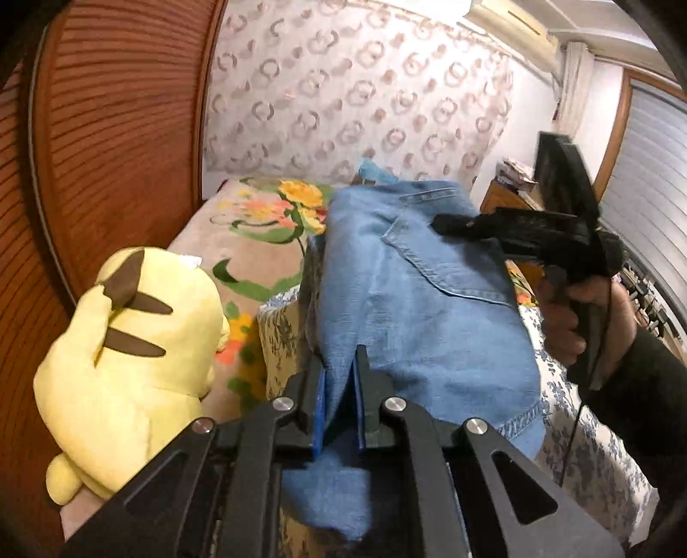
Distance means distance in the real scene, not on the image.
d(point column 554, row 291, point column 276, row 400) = 223 millimeters
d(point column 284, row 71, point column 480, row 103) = 1439 millimeters
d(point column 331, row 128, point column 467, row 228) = 1772 millimeters
